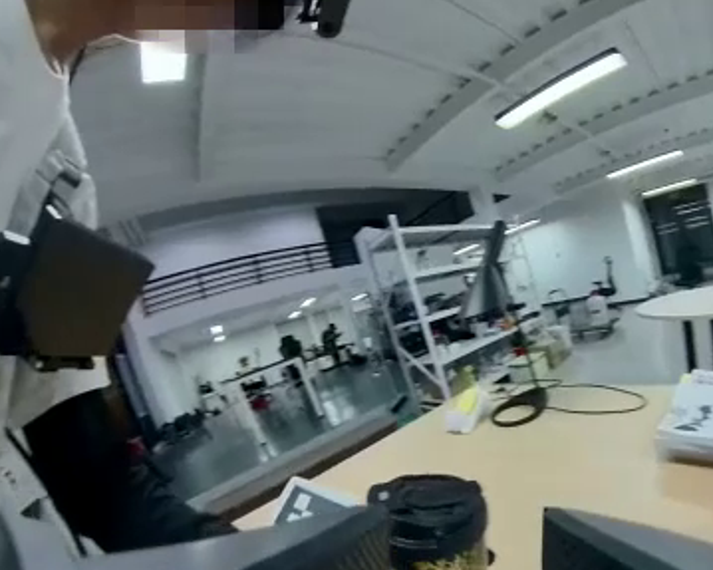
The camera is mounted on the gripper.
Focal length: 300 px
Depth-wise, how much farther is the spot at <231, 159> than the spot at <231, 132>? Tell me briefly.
The spot at <231, 159> is farther by 0.36 meters.

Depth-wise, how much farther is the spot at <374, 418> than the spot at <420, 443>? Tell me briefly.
The spot at <374, 418> is farther by 2.08 meters.

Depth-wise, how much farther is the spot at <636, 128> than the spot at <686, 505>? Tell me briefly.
The spot at <636, 128> is farther by 2.53 meters.

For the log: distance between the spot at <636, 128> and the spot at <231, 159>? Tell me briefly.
4.51 meters

